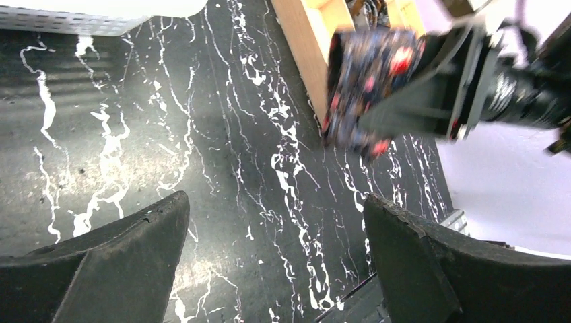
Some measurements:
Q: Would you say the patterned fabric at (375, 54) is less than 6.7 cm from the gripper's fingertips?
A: No
